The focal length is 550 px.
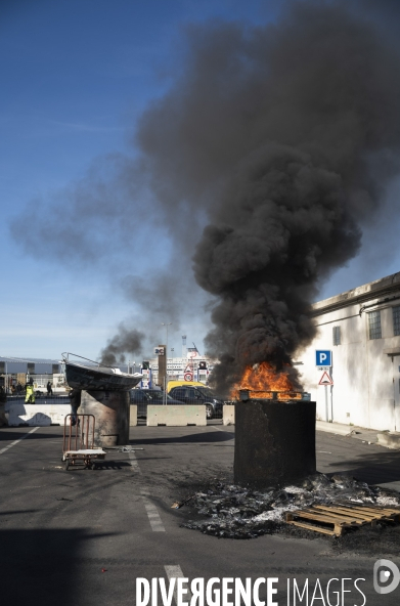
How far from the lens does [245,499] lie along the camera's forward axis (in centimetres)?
793

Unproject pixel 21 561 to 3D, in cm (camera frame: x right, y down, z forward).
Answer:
(-174, 252, 535)

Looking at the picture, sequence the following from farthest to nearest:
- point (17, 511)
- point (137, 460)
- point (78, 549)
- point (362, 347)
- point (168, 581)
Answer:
point (362, 347)
point (137, 460)
point (17, 511)
point (78, 549)
point (168, 581)

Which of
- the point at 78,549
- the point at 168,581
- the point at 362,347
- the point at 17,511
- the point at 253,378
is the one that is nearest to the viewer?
the point at 168,581

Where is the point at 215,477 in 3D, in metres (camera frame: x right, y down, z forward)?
(0.28, 3.20, 10.08)

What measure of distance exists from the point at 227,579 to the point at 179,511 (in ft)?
8.90

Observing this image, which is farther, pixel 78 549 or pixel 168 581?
pixel 78 549

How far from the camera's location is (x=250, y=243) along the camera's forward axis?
388 inches

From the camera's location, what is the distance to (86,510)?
24.7 feet

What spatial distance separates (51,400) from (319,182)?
24.5m

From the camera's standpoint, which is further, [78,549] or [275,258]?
[275,258]

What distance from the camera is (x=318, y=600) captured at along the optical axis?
455 centimetres

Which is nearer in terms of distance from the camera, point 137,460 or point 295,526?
point 295,526

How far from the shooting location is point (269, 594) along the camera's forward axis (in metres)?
4.62

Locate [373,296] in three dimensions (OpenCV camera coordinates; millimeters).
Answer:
(6012, -232, 18948)

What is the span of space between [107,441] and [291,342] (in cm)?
677

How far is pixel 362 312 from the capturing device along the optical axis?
65.2 ft

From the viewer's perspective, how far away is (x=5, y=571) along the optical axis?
5052 millimetres

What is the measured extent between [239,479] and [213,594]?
4.22 metres

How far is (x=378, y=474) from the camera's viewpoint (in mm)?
10755

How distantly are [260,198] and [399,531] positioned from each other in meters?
6.49

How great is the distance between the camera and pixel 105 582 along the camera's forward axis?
4781mm

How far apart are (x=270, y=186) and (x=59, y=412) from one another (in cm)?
1470
